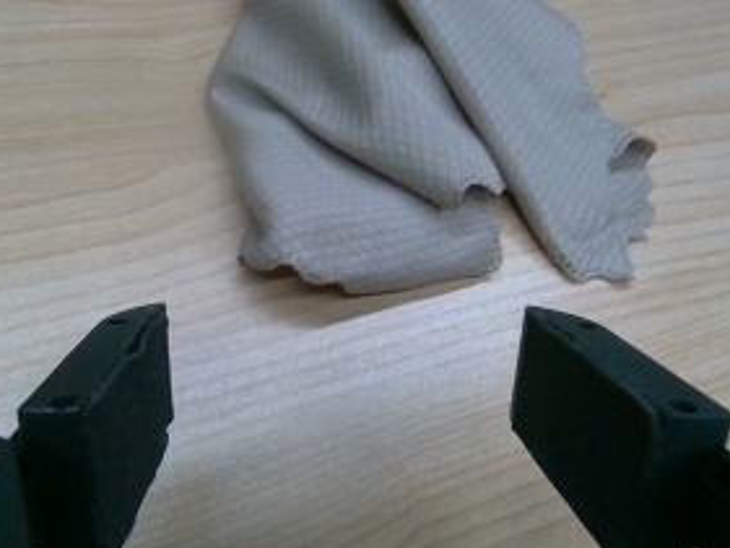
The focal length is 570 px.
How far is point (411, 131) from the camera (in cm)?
14.8
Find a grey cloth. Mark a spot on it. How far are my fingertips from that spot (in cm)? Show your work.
Where the fingertips would meet: pixel (336, 349), depth ≈ 11.4 cm
Grey cloth: pixel (403, 107), depth ≈ 15.1 cm
Ahead = object depth - fingertip depth = 15.1 - 11.4 = 3.7 cm
Right of the fingertips ≈ 2.1 cm
Down from the fingertips ≈ -6.2 cm
Distance = √(ahead² + right² + down²) = √(3.7² + 2.1² + (-6.2)²) = 7.5 cm
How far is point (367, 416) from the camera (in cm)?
12.9
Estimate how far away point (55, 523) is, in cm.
6.8
